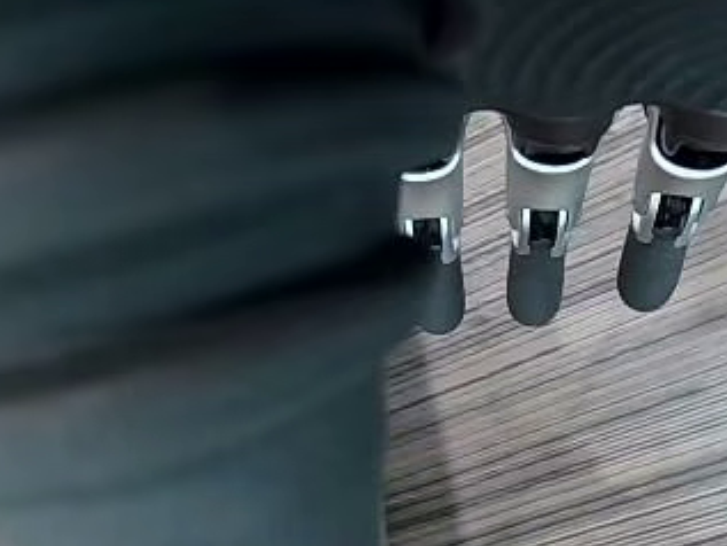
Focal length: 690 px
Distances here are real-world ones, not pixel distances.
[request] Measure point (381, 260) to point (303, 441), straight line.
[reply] The distance is about 1.8 centimeters.
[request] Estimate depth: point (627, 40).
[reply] 7.7 centimeters.
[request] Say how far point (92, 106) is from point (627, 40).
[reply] That's roughly 5.6 centimeters.
